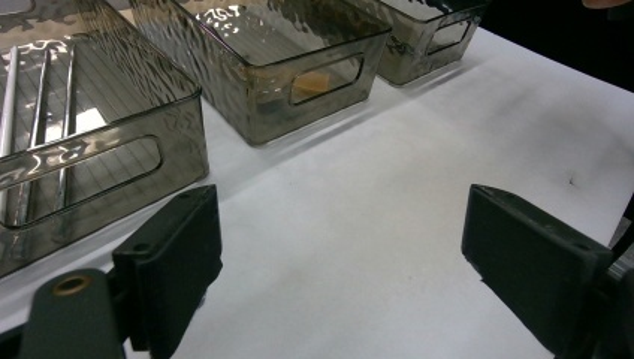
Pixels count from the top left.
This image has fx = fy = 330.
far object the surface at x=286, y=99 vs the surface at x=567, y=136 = The surface at x=567, y=136
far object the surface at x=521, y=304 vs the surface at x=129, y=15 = The surface at x=129, y=15
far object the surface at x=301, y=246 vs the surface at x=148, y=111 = The surface at x=301, y=246
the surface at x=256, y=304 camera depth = 19 cm
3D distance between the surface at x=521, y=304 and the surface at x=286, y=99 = 22 cm
